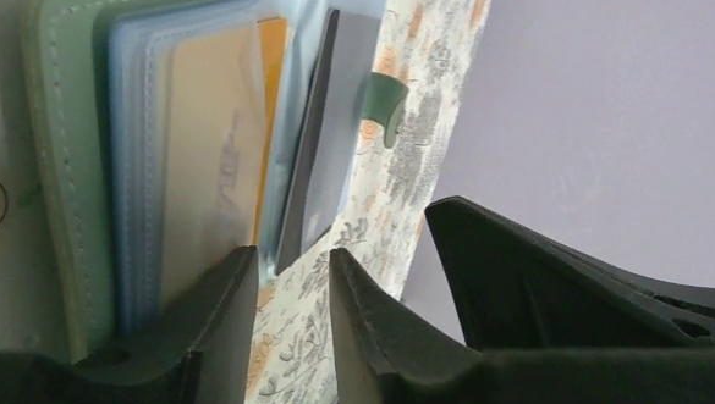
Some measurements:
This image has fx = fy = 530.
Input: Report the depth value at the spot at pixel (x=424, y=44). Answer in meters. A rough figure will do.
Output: 0.33 meters
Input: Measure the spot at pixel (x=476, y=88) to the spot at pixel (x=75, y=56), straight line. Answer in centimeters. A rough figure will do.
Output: 62 centimeters
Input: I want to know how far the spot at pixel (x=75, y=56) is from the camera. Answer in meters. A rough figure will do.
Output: 0.07 meters
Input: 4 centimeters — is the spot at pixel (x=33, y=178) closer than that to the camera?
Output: no
